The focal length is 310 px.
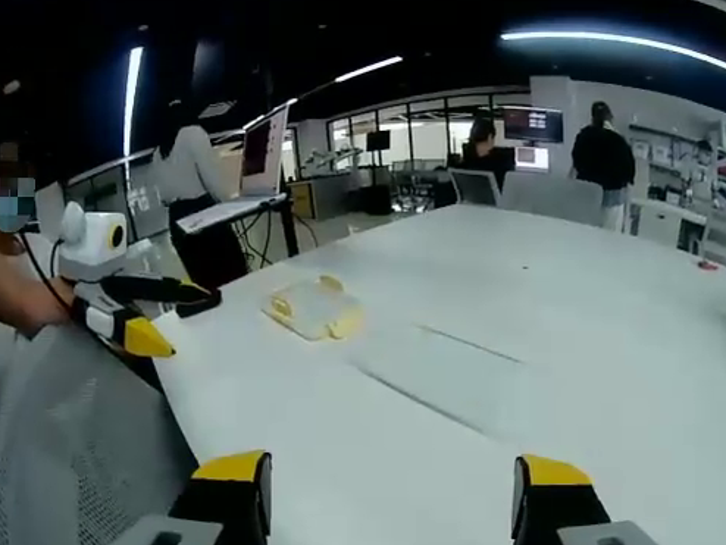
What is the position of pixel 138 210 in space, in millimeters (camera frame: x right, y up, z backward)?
(-3951, 1210, -4354)

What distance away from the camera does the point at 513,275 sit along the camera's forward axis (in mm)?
516

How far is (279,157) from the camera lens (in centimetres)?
70.9

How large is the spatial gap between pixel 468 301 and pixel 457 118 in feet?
18.552

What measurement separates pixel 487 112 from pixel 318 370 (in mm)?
5824

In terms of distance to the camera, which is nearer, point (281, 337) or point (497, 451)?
point (497, 451)

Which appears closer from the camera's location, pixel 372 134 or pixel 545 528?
pixel 545 528

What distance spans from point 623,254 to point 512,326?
53.1 centimetres

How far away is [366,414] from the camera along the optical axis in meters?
0.262

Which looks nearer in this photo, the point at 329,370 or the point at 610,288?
the point at 329,370

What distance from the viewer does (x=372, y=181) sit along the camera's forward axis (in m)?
5.231

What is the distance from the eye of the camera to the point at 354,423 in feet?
0.829

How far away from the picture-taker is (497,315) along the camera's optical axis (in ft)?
1.300

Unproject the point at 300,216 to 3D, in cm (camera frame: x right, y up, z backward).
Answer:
(-103.3, 93.2, -500.7)

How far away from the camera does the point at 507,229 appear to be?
32.50 inches

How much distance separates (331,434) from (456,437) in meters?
0.109

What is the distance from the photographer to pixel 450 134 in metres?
5.082

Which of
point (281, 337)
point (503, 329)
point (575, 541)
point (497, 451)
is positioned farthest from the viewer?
point (281, 337)

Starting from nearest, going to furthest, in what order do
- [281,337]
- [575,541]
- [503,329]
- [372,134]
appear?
[575,541]
[503,329]
[281,337]
[372,134]

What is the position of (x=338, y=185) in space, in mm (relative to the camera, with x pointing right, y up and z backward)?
(-418, 1460, -5061)

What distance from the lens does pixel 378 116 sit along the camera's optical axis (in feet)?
18.209

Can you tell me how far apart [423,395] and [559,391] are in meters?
0.139

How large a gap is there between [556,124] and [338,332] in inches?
124.08
